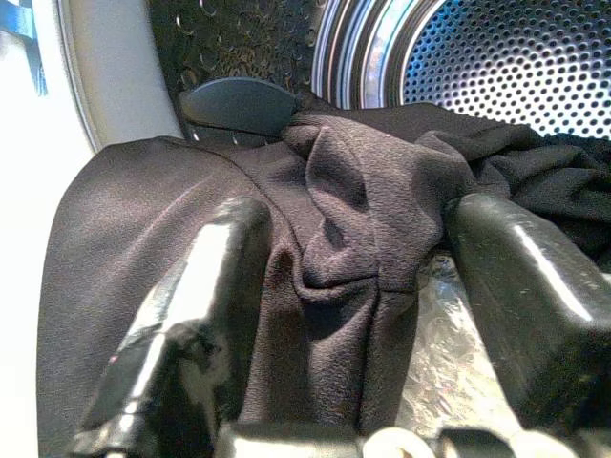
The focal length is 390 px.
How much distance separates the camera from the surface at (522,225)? 7.2 centimeters
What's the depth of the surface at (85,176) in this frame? 16.7 centimeters
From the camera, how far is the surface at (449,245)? 9.7 centimeters
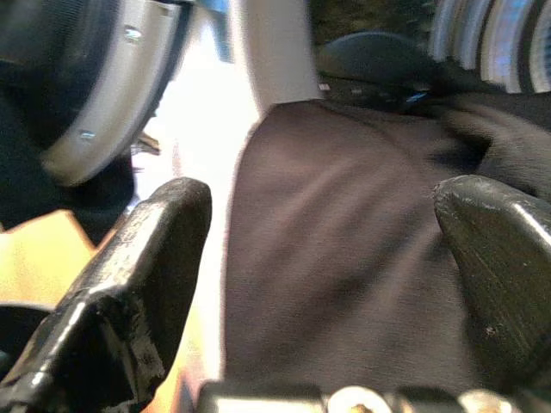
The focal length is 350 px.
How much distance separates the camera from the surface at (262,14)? 24.3 centimeters
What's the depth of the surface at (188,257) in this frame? 7.7 centimeters
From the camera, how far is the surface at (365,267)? 11.0 centimeters
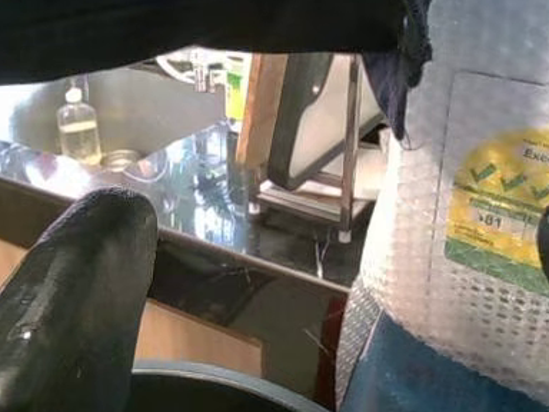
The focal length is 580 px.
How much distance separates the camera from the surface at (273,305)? 55.4 centimeters
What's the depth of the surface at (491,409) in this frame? 33.3 centimeters
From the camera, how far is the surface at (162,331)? 65.8 centimeters
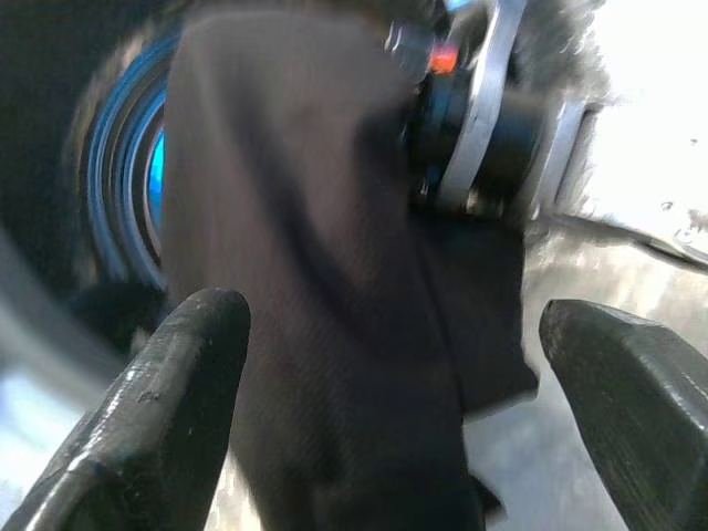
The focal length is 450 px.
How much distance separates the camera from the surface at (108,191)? 64.2 centimeters
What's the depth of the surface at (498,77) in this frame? 15.2 centimeters
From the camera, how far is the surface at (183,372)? 6.7 centimeters
